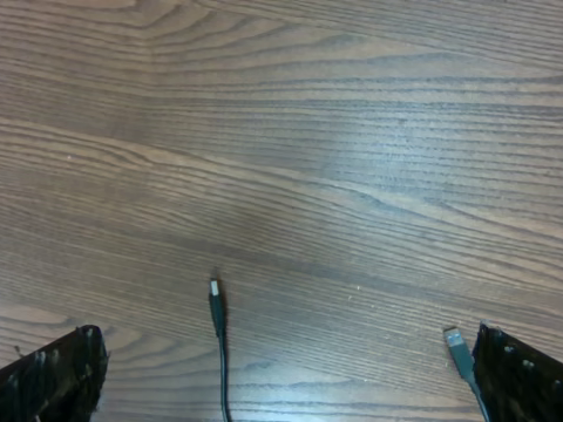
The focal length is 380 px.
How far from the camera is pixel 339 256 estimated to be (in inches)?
12.49

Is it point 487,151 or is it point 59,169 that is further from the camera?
point 59,169

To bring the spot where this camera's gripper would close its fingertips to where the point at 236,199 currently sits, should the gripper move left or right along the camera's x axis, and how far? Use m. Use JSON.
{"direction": "left", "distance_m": 0.040}

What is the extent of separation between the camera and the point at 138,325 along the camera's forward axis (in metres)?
0.335

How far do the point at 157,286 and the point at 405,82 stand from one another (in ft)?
0.885

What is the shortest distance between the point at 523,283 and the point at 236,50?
12.04 inches

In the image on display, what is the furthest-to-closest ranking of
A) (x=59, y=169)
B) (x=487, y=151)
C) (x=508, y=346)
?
(x=59, y=169)
(x=487, y=151)
(x=508, y=346)

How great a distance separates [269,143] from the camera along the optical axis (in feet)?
1.046

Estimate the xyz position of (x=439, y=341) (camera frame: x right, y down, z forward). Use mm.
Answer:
(132, 109, 313)

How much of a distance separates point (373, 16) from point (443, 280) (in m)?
0.224

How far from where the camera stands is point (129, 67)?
32.7 centimetres

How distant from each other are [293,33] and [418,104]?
118 mm

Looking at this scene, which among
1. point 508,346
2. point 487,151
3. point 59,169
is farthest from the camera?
point 59,169

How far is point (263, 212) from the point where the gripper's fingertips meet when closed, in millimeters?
229

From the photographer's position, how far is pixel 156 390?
1.102 feet

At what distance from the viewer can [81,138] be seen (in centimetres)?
33.3

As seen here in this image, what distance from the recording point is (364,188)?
0.313 m

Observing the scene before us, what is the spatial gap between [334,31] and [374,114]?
76mm

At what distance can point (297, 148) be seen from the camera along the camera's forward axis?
1.040 feet

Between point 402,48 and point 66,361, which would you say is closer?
point 66,361

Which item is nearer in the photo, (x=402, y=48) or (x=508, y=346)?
(x=508, y=346)

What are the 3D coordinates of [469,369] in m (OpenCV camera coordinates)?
(0.157, 0.133, 0.311)

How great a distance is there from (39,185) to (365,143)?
284 mm

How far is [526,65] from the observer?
0.979 feet

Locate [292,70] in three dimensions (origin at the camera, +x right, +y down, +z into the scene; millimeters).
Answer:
(10, -116, 315)

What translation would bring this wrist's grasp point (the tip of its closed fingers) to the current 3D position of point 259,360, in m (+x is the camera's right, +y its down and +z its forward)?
(-0.020, 0.094, 0.232)

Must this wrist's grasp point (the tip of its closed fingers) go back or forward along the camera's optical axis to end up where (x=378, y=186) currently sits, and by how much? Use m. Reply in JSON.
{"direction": "forward", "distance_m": 0.217}
